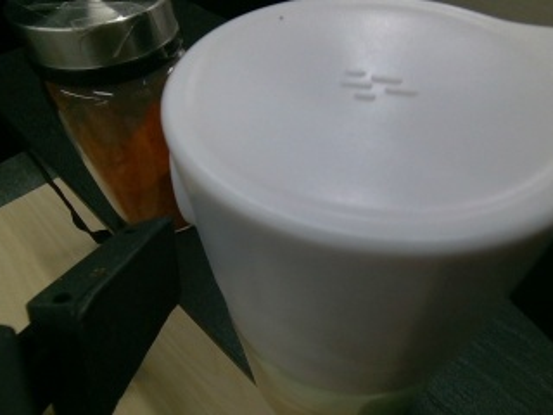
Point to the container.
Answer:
(394, 234)

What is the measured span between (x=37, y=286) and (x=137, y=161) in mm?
352

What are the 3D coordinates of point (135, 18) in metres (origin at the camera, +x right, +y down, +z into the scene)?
(-0.047, -0.064, 0.130)

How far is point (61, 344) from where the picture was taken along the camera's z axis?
0.064 metres

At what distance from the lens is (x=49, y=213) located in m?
0.491

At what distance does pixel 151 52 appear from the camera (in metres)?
0.138

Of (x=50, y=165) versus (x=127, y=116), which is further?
(x=50, y=165)

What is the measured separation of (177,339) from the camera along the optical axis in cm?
37.0

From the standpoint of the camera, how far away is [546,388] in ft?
0.446

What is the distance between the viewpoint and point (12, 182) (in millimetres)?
1227

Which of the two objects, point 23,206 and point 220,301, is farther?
point 23,206

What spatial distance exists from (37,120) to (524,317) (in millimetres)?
308

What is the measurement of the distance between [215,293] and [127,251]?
0.101 metres

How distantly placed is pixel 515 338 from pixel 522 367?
0.012 m

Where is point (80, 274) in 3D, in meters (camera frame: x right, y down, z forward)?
(-0.035, 0.012, 0.071)

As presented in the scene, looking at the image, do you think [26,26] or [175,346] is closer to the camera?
[26,26]

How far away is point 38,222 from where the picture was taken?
0.484 metres

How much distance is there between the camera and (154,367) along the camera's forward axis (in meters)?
0.356
